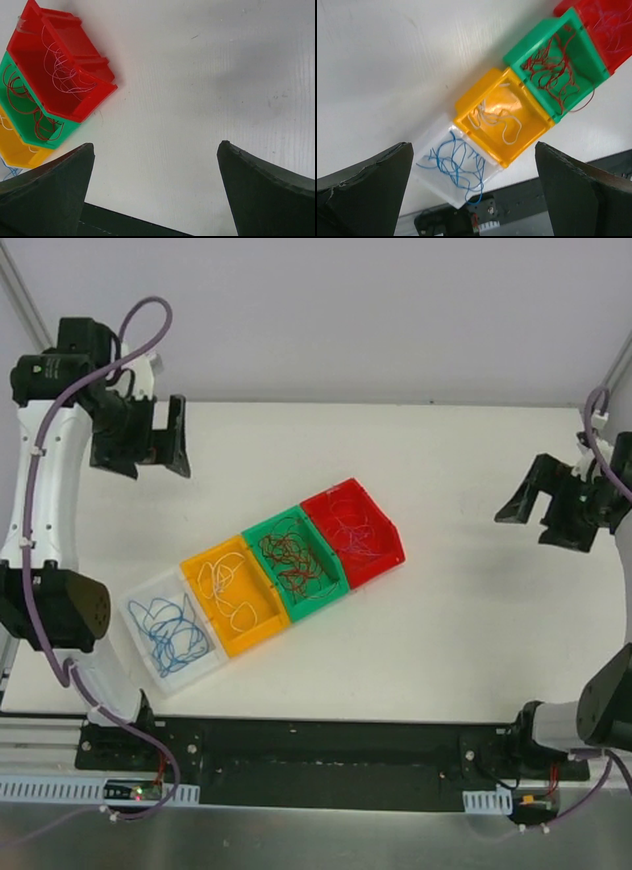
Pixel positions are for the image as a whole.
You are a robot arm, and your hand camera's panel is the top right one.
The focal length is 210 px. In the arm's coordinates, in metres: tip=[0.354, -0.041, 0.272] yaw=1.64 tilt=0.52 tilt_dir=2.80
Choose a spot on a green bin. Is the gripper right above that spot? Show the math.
Green bin: pixel (537, 33)
Where the gripper would land: (443, 74)
Gap right in the picture: about 0.147 m
Gap up in the picture: about 0.070 m
Picture right, in the arm's axes = (cos(yaw), sin(yaw)) = (cos(1.64), sin(1.64)) = (-0.069, 0.998)
Picture up, in the arm's axes = (-sin(yaw), cos(yaw)) = (-0.998, -0.069)
Move = gap right * picture right + gap up * picture up = 0.147 * (-0.069, 0.998) + 0.070 * (-0.998, -0.069) = (-0.080, 0.142) m
New position = tip + move = (0.354, -0.041) + (-0.080, 0.142) = (0.274, 0.101) m
Length of the move = sqrt((-0.080)^2 + 0.142^2) = 0.163 m
Lined up (within 0.02 m)? 0.163 >= 0.02, so no
